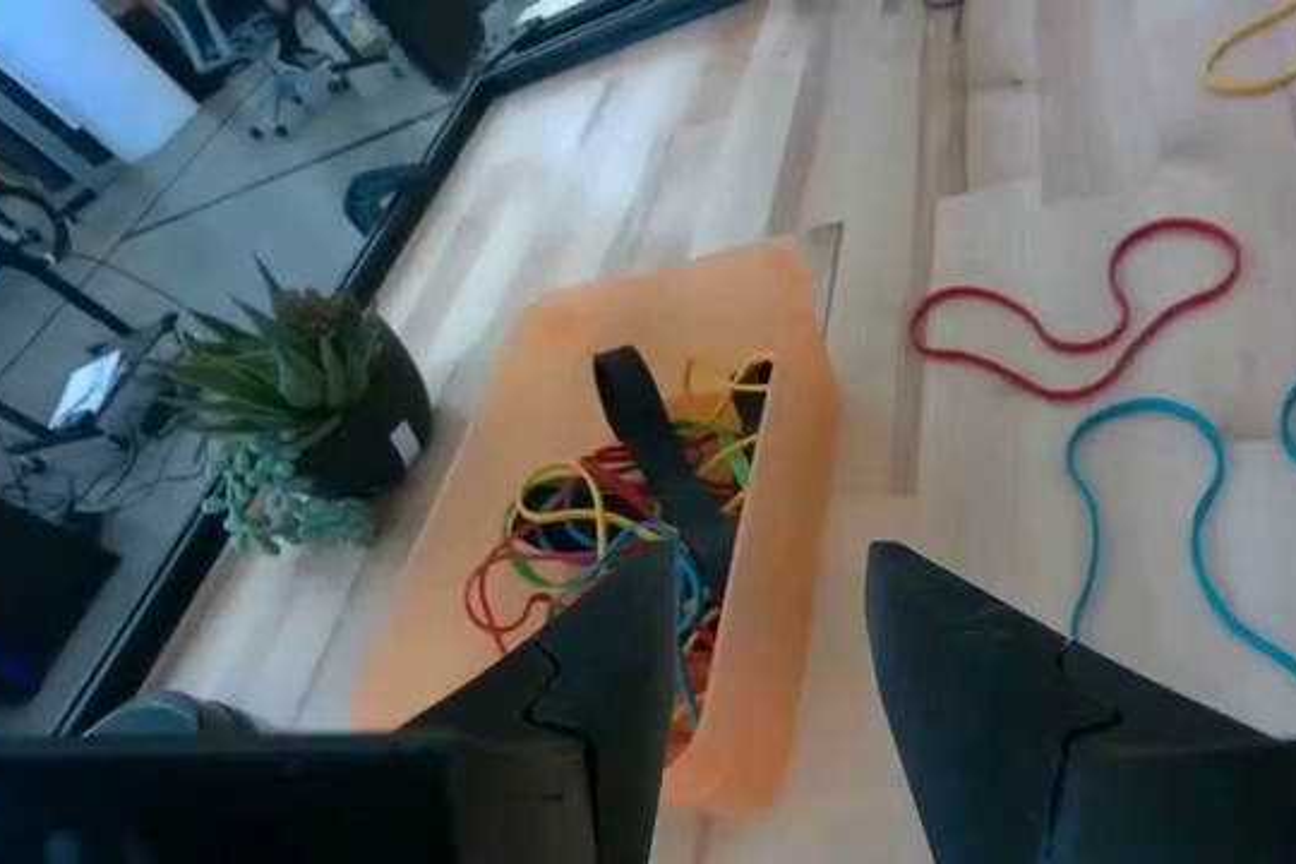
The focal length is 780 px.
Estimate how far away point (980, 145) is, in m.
0.358
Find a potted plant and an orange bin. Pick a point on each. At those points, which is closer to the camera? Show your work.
Potted plant: pixel (303, 392), depth ≈ 34.1 cm
Orange bin: pixel (721, 310), depth ≈ 30.5 cm
Depths: 30.5 < 34.1
Closer: orange bin
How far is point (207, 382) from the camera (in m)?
0.322
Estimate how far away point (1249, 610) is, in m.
0.202
